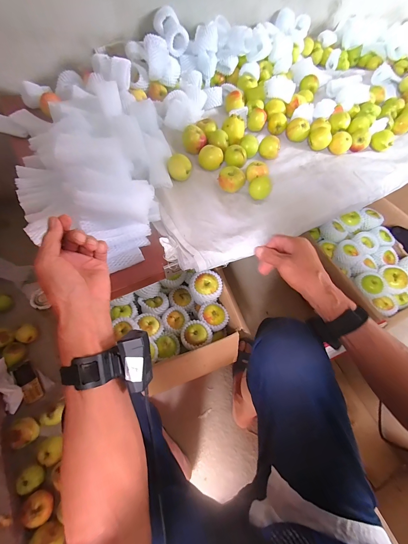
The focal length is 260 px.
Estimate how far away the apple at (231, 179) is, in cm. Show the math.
Edge pixels: (217, 179), (245, 179)
Real span ≈ 7.1 cm
Apparent span = 245 - 217 = 28 px
Distance = focal length × real span / apparent span = 260 × 7.1 / 28 = 65.9 cm
